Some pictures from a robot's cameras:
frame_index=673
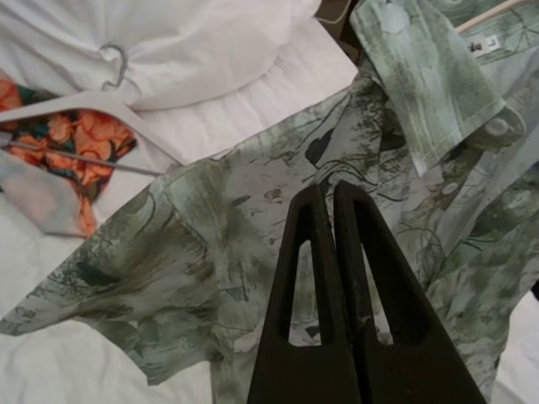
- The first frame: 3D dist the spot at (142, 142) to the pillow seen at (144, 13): 245 mm.
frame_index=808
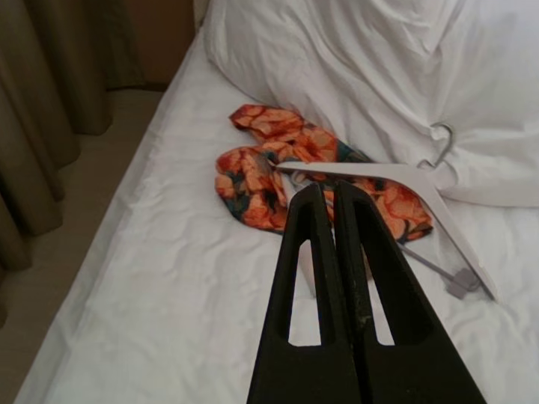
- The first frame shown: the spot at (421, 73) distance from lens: 205 mm.
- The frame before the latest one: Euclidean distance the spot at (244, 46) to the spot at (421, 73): 904 mm.
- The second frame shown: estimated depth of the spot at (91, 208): 1727 mm.
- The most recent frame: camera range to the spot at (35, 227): 1549 mm.
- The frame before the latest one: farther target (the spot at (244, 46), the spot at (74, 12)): The spot at (244, 46).
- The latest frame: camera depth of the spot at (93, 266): 788 mm.
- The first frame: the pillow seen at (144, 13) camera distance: 939 mm.
